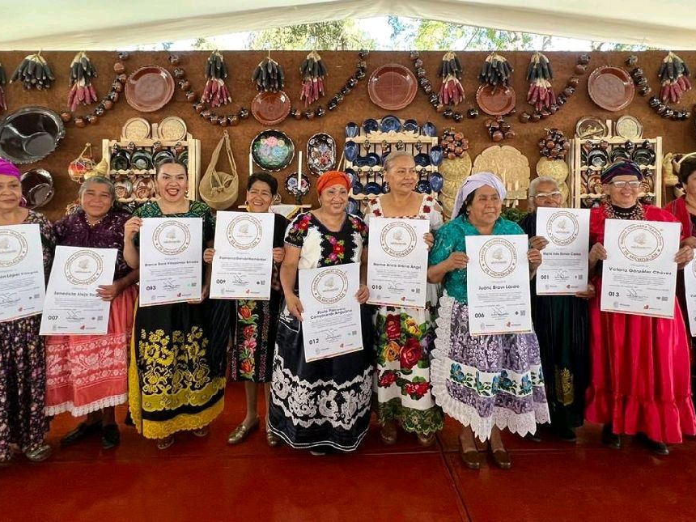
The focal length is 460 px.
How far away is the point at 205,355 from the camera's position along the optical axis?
8.52 ft

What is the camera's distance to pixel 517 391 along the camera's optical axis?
218 cm

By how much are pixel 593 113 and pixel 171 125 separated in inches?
193

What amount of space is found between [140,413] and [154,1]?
4.14m

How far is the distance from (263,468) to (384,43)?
10629 mm

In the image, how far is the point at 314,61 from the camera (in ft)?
16.7

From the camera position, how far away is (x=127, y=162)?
5.13 metres

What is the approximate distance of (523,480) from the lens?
2.28m

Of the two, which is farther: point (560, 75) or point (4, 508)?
point (560, 75)

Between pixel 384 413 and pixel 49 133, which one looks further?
pixel 49 133

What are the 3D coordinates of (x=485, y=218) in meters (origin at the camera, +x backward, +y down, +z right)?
(-2.19, -0.20, 0.65)

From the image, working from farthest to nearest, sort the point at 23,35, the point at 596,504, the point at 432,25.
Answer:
1. the point at 432,25
2. the point at 23,35
3. the point at 596,504

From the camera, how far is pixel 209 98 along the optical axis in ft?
17.1

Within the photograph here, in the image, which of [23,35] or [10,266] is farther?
[23,35]

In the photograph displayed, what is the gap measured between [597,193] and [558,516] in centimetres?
414

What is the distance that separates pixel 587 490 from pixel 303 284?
1.67 m

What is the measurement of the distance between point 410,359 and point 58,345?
1838 mm

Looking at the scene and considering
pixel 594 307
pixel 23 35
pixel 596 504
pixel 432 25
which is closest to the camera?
pixel 596 504

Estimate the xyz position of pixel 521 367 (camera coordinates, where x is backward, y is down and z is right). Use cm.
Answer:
(-217, 50, 82)

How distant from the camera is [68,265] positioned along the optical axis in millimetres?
2304

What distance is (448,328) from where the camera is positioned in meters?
2.29

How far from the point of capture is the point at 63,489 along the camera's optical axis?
225 centimetres

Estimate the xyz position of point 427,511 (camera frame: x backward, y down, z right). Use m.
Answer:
(-2.05, 1.11, 0.35)
